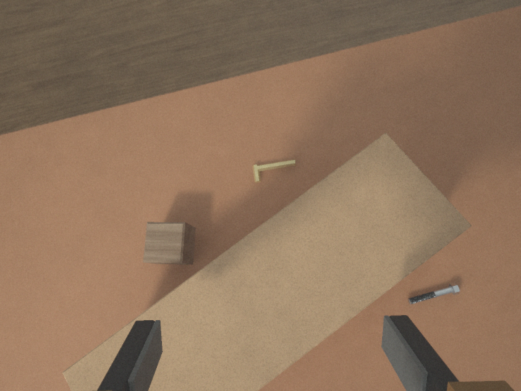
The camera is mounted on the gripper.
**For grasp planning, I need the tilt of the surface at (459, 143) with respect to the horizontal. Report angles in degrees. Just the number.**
0

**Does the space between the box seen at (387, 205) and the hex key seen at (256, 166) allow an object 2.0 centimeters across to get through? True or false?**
True.

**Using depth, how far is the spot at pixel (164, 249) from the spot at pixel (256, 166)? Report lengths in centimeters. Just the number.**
10.2

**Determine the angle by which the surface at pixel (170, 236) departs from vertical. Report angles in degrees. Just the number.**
90

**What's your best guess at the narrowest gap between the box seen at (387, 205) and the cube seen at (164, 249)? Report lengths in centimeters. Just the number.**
2.3

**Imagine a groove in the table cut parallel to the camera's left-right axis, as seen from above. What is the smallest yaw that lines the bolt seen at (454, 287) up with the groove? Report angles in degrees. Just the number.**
16

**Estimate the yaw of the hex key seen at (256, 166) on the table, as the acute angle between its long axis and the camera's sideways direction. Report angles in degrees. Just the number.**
8

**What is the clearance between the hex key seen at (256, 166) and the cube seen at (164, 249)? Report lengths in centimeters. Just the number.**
6.4

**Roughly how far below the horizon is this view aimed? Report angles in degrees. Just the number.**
75

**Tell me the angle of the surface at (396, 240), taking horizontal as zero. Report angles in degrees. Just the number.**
0

